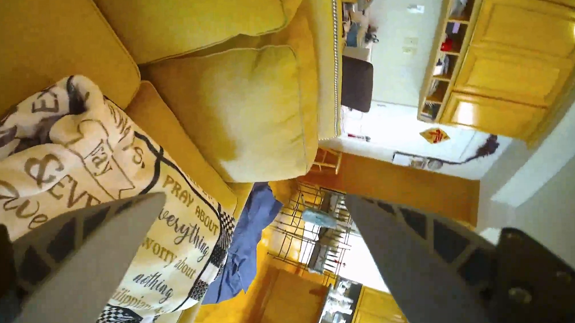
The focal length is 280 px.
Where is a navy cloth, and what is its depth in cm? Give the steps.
Location: (262, 206)
Endpoints: (223, 301), (271, 191)
Apparent span = √((271 − 223)² + (301 − 191)²) = 120 px
Real span ≈ 121.7 cm
Depth = focal length × real span ÷ apparent span = 280 × 121.7 ÷ 120 = 284.0 cm
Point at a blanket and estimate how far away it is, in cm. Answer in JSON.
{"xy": [66, 149], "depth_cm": 28.2}
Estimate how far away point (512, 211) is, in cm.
245.8
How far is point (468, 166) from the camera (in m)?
3.069
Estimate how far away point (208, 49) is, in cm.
60.4
